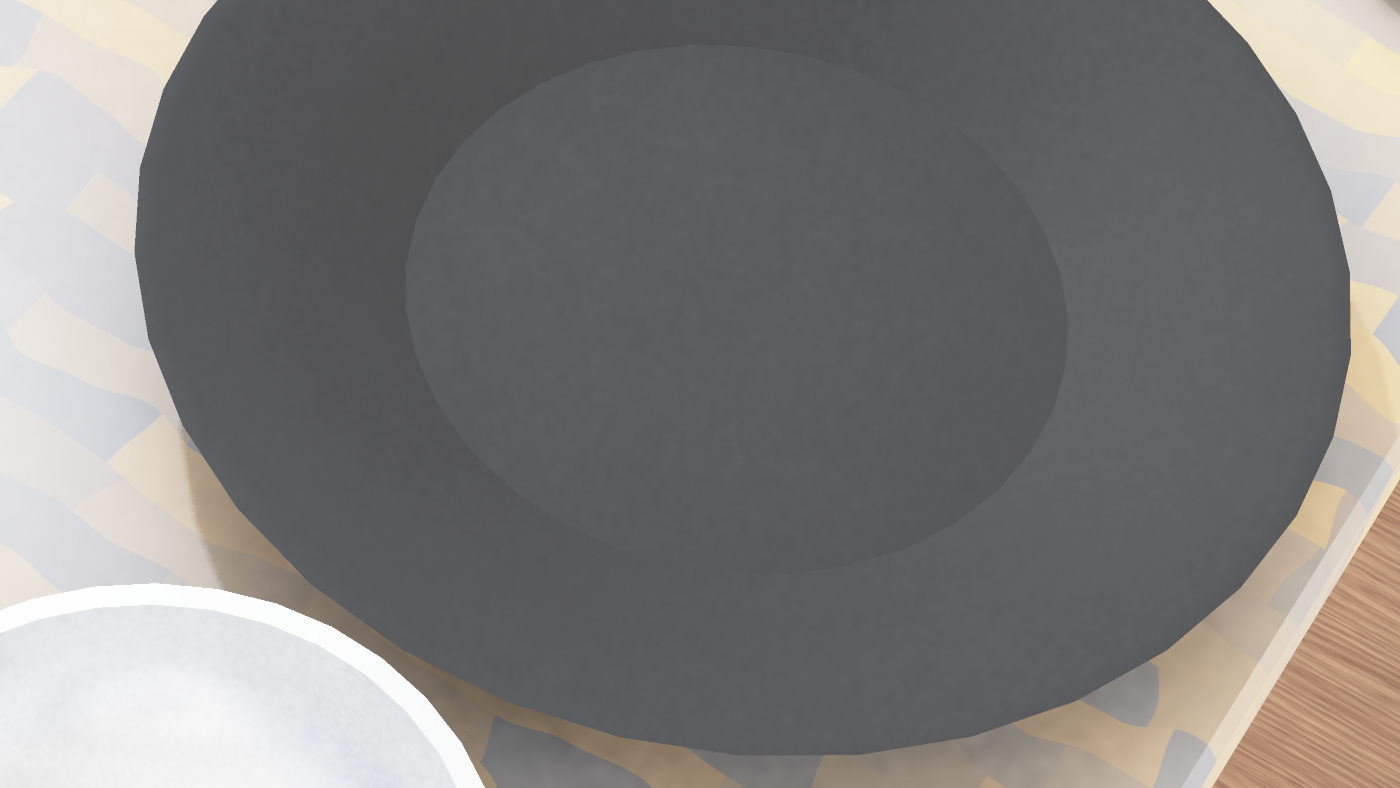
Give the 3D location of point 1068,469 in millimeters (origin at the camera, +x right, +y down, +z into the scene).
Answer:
(50, 10, 414)

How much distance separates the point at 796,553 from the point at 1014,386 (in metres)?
0.043

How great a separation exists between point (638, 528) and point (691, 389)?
0.025 m

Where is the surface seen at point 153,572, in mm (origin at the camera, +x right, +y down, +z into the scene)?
(-72, 23, 399)

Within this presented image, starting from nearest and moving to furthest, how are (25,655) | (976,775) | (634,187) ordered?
(25,655), (976,775), (634,187)

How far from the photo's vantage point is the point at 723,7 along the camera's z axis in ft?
1.506

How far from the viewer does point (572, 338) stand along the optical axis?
0.423 m

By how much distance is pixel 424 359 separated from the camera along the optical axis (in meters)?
0.418

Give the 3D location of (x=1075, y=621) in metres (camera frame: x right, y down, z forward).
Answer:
(0.048, 0.029, 0.389)

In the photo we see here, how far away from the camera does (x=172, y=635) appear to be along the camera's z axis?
37.2 centimetres

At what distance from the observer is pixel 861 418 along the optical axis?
420 mm

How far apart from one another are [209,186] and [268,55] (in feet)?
0.084

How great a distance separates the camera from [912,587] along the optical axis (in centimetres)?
40.0

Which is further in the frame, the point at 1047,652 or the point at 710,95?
the point at 710,95

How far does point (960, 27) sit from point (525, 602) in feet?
0.409

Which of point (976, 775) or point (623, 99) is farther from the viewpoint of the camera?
point (623, 99)

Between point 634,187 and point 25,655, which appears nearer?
point 25,655

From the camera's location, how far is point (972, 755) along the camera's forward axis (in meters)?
0.395

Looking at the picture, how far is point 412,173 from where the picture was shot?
1.429ft

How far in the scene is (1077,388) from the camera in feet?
1.395

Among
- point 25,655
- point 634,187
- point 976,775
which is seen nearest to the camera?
point 25,655

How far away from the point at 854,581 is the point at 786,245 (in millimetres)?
58

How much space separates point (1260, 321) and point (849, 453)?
6.0cm
